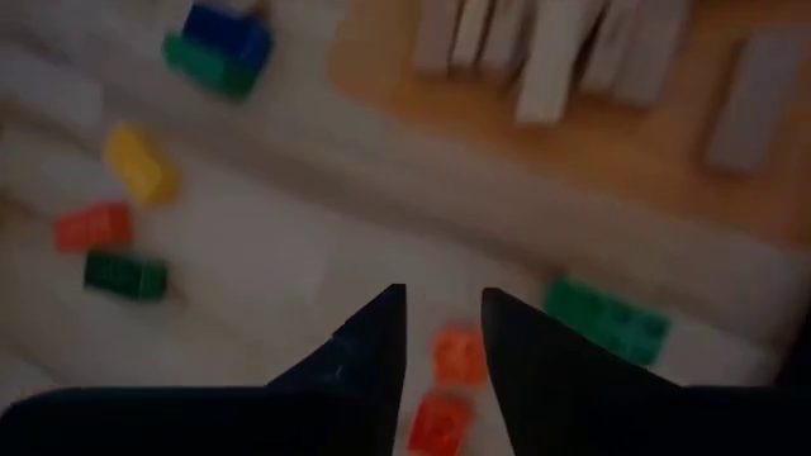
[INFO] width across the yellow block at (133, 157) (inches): 1.5
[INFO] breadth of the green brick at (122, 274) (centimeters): 3.2
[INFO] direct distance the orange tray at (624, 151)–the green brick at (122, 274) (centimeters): 37.9
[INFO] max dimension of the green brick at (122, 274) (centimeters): 7.0
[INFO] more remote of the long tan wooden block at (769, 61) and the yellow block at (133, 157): yellow block
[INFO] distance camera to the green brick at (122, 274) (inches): 13.0
